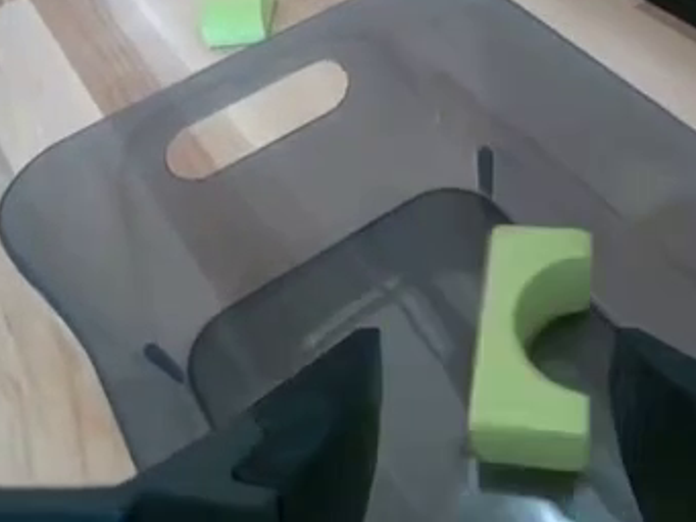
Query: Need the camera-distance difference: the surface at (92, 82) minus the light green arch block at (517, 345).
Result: Depth difference is 158mm.
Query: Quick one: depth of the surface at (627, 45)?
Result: Looks like 268mm.
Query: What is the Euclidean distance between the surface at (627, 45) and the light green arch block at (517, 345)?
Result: They're about 171mm apart.
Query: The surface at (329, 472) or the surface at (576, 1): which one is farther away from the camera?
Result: The surface at (576, 1) lies farther out.
